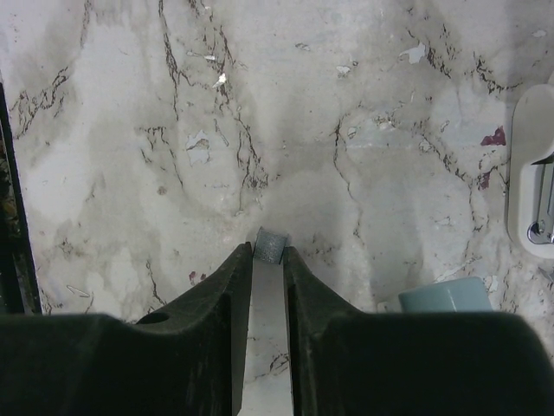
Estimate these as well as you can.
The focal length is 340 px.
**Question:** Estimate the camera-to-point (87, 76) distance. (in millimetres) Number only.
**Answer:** 144

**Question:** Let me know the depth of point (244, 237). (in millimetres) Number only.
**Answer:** 153

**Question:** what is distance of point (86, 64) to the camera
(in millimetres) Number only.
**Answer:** 143

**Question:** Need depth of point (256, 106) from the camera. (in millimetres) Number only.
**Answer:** 140

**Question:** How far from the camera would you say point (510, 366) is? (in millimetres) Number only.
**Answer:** 30

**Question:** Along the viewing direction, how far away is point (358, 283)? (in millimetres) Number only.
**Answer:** 152

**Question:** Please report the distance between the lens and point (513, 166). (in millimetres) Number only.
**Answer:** 132

